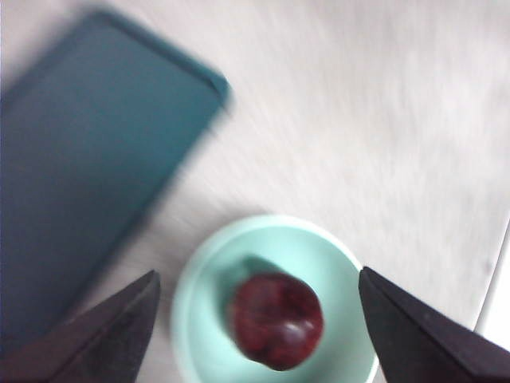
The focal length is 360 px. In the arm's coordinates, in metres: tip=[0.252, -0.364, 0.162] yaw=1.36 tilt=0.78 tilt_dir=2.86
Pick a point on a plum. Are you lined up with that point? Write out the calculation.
Plum: at (277, 321)
Where the gripper would land if lowered straight down: (253, 309)
Gap right in the image: about 0.014 m
Gap up in the image: about -0.006 m
Image right, in the arm's axes = (cos(yaw), sin(yaw)) = (cos(1.36), sin(1.36)) = (0.209, 0.978)
Image up, in the arm's axes = (-sin(yaw), cos(yaw)) = (-0.978, 0.209)
Move = gap right * image right + gap up * image up = 0.014 * (0.209, 0.978) + (-0.006) * (-0.978, 0.209) = (0.009, 0.012) m
Goal = tip + move = (0.252, -0.364) + (0.009, 0.012) = (0.261, -0.352) m
Distance to move = sqrt(0.009^2 + 0.012^2) = 0.015 m
Lined up (within 0.02 m)? 0.015 < 0.02, so yes
